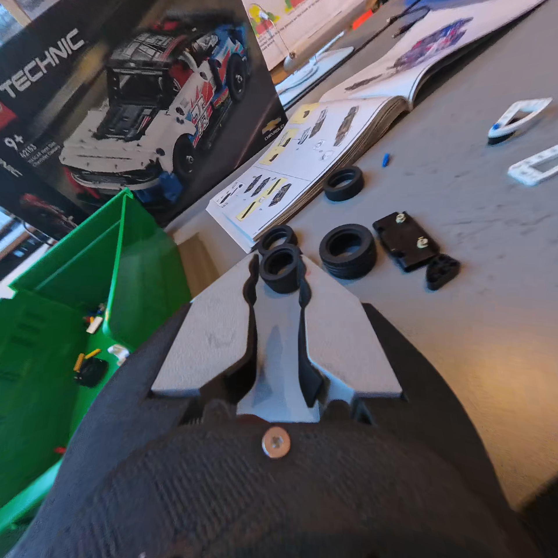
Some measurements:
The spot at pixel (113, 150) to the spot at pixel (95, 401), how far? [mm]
432
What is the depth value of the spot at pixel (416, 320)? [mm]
150
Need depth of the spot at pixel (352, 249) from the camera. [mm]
206
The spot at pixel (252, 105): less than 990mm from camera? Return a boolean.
true
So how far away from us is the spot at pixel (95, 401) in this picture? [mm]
61
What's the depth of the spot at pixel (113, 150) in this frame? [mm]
362
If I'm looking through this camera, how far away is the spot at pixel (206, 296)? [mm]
98
